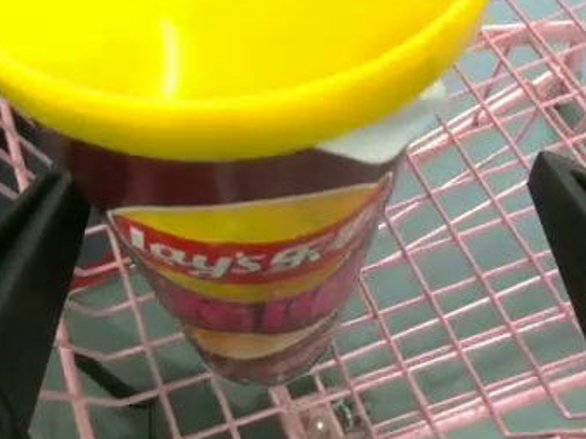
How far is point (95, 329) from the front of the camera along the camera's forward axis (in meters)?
0.904

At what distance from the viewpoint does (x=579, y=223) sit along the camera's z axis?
0.102 metres

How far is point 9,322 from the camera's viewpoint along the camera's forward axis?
8.3cm

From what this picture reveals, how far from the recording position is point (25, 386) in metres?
0.088

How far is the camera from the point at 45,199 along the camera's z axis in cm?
10.1

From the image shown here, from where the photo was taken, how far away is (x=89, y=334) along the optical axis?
905 mm
